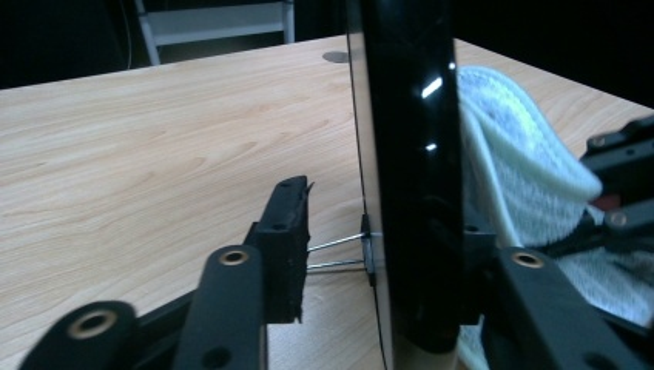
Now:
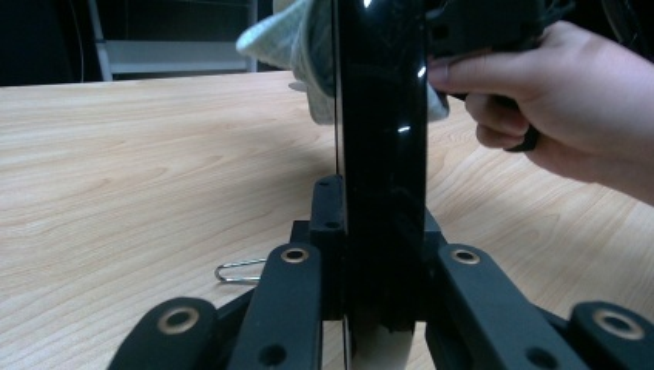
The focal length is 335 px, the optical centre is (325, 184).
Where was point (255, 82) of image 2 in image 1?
[289, 55]
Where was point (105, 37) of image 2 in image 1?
[147, 10]
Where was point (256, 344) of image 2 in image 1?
on the gripper
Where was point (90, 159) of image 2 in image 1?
[136, 152]
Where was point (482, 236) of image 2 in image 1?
hidden
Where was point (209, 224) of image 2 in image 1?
[245, 216]
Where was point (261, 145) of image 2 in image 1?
[295, 128]
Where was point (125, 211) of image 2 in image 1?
[169, 205]
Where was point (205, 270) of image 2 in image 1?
hidden
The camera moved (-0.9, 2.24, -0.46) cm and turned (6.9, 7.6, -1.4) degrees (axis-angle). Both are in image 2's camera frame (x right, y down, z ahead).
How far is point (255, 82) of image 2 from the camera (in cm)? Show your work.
In image 1: (289, 55)
Lens distortion: small
With the camera's turn undone = (289, 55) rotated by (-6.9, -7.6, 1.4) degrees = (248, 96)
Parallax in y = 96 - 82 = 14 px
Pixels from centre = 96 - 184 = -88 px
Depth = (focal length * move down - pixels from centre * move ahead) / parallax = (335 * 2.24 - (-88) * (-0.46)) / 14 = (750.4 - 40.48) / 14 = 709.92 / 14 = 50.7 cm
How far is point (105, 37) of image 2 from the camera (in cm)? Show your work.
In image 1: (147, 10)
Lens distortion: small
With the camera's turn undone = (147, 10) rotated by (-6.9, -7.6, 1.4) degrees = (102, 42)
Parallax in y = 42 - 37 = 5 px, too small to triangulate
Estimated depth ~ 143.7 cm
